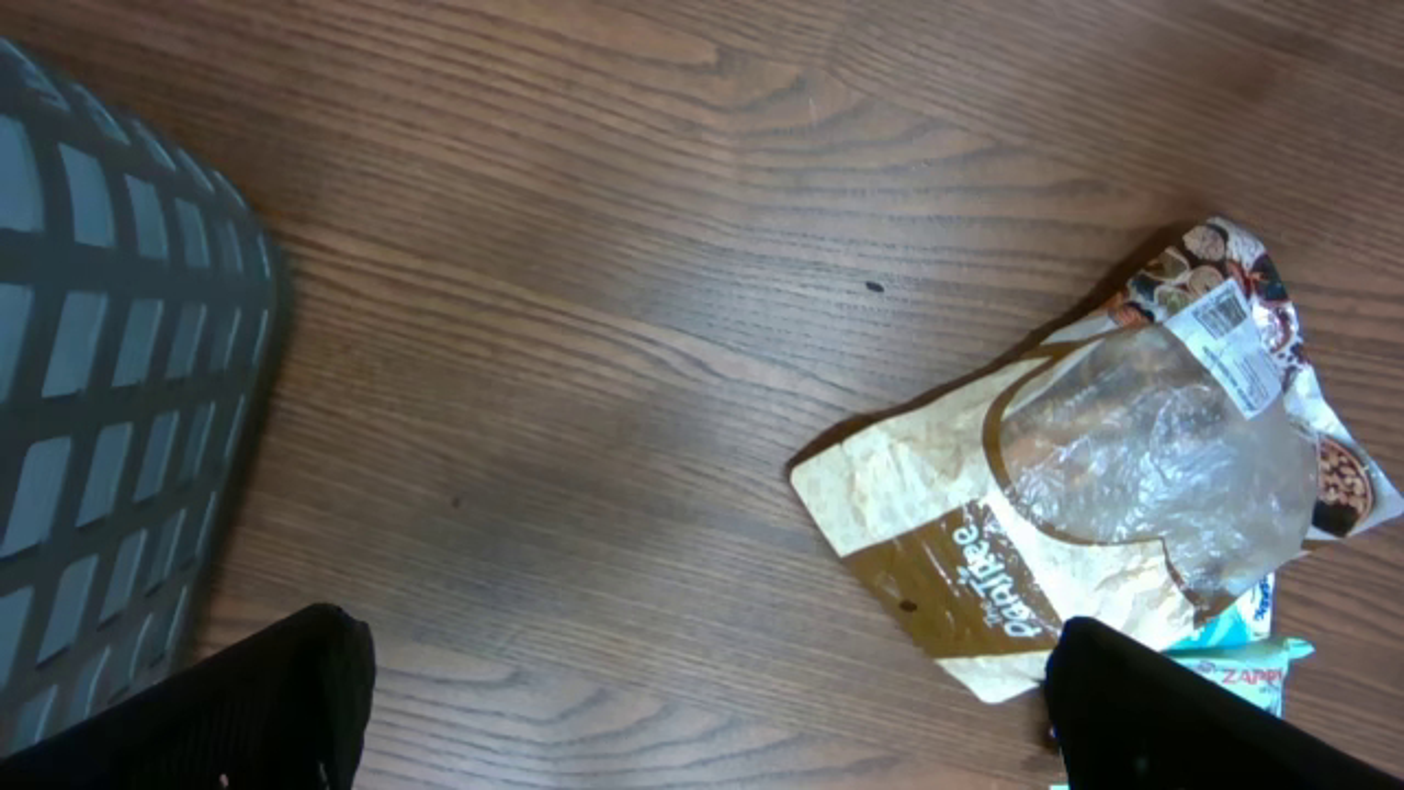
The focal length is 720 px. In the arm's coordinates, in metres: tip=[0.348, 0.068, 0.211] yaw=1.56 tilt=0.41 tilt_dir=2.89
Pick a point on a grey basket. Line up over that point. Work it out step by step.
Grey basket: pixel (143, 277)
Spot straight below the gripper: (651, 446)
Error right in the image ≈ -0.136 m
Error up in the image ≈ 0.059 m
Image right, in the arm's axes = (cos(yaw), sin(yaw)) = (cos(1.56), sin(1.56)) = (0.011, 1.000)
Image up, in the arm's axes = (-sin(yaw), cos(yaw)) = (-1.000, 0.011)
Move = error right * image right + error up * image up = -0.136 * (0.011, 1.000) + 0.059 * (-1.000, 0.011) = (-0.060, -0.135) m
New position = tip + move = (0.348, 0.068) + (-0.060, -0.135) = (0.288, -0.067) m
Length of the move = sqrt((-0.060)^2 + (-0.135)^2) = 0.148 m
Lined up before the move (within 0.02 m)? 0.148 >= 0.02, so no
